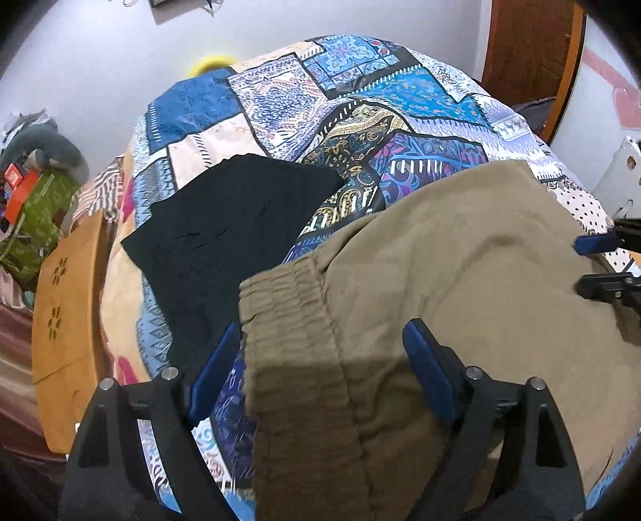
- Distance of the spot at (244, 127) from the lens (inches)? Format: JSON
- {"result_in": 15.6}
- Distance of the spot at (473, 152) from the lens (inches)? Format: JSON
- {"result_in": 9.4}
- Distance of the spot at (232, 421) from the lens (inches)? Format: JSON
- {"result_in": 5.7}
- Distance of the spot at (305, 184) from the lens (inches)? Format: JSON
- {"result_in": 10.5}
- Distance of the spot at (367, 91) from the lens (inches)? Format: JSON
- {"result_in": 16.1}
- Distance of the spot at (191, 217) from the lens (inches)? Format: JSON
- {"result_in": 11.8}
